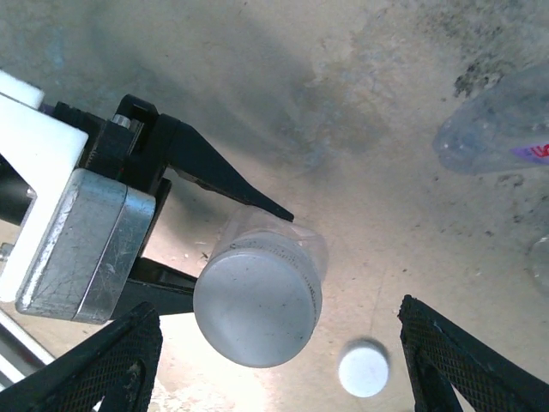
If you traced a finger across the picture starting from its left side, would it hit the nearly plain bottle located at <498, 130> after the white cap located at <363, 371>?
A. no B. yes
B
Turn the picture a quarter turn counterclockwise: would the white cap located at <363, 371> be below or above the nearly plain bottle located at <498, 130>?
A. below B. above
A
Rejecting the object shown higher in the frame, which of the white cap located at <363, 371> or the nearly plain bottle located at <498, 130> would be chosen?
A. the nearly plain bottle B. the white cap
B
